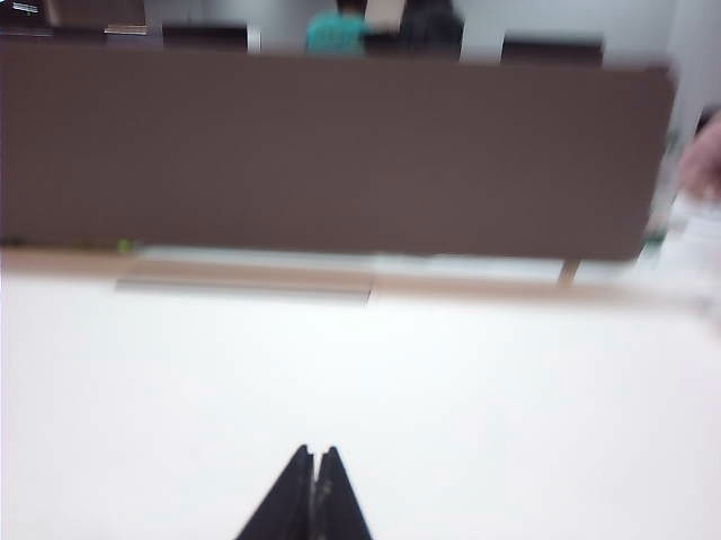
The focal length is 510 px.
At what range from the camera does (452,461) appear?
1.411 feet

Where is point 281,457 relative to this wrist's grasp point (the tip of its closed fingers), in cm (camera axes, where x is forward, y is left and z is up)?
(33.3, 6.3, -12.1)

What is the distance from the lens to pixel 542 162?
74.0 cm

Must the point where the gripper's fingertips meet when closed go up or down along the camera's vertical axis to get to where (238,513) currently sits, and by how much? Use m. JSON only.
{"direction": "down", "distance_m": 0.140}

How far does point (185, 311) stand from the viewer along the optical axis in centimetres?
68.5

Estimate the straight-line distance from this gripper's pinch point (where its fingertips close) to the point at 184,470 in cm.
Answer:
36.6

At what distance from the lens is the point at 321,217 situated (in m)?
0.80

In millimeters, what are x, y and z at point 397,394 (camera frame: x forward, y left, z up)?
(521, -31, -128)

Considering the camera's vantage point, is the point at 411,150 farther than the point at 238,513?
Yes

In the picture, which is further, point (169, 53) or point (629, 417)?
point (169, 53)

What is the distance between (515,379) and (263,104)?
0.51 m

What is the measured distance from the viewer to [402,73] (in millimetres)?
707

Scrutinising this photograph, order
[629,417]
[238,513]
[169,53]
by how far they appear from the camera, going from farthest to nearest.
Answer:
[169,53] > [629,417] > [238,513]

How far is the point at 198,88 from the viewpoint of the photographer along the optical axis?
2.418 feet

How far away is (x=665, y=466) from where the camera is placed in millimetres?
432

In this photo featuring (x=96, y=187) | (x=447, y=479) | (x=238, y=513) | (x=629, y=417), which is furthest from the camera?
(x=96, y=187)

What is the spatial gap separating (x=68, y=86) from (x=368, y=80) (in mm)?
442

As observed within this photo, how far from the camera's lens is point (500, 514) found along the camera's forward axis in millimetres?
377

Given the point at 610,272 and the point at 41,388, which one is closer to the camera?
the point at 41,388

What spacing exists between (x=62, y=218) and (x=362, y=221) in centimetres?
49.4

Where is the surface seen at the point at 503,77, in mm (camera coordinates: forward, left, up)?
(700, -185, 261)

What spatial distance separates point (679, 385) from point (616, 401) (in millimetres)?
90

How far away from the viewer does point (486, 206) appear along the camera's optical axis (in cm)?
77.2

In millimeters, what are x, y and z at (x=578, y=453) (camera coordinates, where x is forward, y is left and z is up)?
(444, -182, -160)

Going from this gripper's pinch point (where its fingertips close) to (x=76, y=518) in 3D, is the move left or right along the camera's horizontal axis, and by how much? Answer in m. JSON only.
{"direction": "left", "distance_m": 0.197}

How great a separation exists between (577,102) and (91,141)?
712mm

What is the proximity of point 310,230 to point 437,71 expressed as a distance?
300 mm
